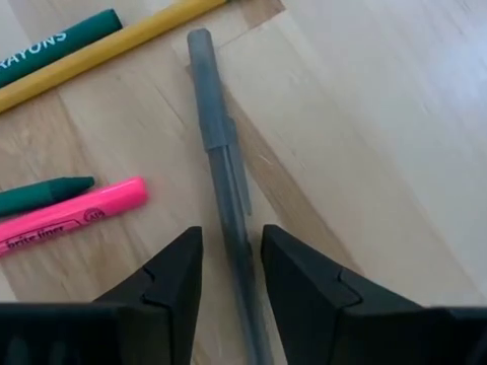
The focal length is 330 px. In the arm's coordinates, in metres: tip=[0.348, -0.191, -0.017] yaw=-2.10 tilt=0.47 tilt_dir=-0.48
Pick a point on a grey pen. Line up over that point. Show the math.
Grey pen: pixel (217, 152)
Spot straight below the gripper: (234, 243)
Gap right in the picture ≈ -0.005 m
Gap up in the picture ≈ 0.027 m
Picture right, in the arm's axes = (cos(yaw), sin(yaw)) = (cos(-2.10), sin(-2.10)) = (-0.505, -0.863)
Picture up, in the arm's axes = (-sin(yaw), cos(yaw)) = (0.863, -0.505)
Move = gap right × picture right + gap up × picture up = -0.005 × (-0.505, -0.863) + 0.027 × (0.863, -0.505) = (0.026, -0.009) m
Target = tip + move = (0.348, -0.191) + (0.026, -0.009) = (0.374, -0.200) m
Distance to move = √(0.026² + (-0.009)²) = 0.028 m
Lined up to begin with (within 0.02 m)? 0.028 ≥ 0.02, so no
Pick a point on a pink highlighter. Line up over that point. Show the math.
Pink highlighter: pixel (30, 238)
Spot straight below the gripper: (234, 243)
Gap right in the picture ≈ -0.060 m
Gap up in the picture ≈ 0.002 m
Picture right, in the arm's axes = (cos(yaw), sin(yaw)) = (cos(-2.10), sin(-2.10)) = (-0.505, -0.863)
Picture up, in the arm's axes = (-sin(yaw), cos(yaw)) = (0.863, -0.505)
Move = gap right × picture right + gap up × picture up = -0.060 × (-0.505, -0.863) + 0.002 × (0.863, -0.505) = (0.032, 0.051) m
Target = tip + move = (0.348, -0.191) + (0.032, 0.051) = (0.380, -0.140) m
Distance to move = √(0.032² + 0.051²) = 0.060 m
Lined up to begin with (within 0.02 m)? 0.060 ≥ 0.02, so no
